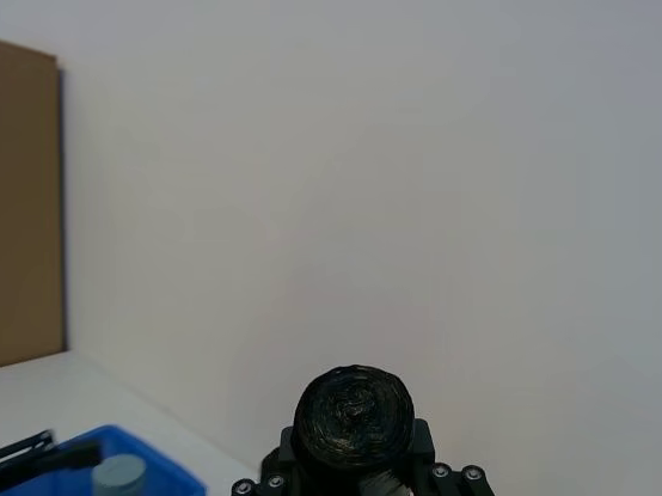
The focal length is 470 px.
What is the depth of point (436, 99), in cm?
42.7
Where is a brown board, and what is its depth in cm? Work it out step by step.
Position in the image: (13, 202)
Edge pixels: (14, 46), (14, 362)
Span in pixels = 362 - 46 = 316 px
Actual span ≈ 51.4 cm
Depth = focal length × actual span / span in pixels = 470 × 51.4 / 316 = 76.4 cm
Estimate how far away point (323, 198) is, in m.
0.514
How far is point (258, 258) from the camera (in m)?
0.581
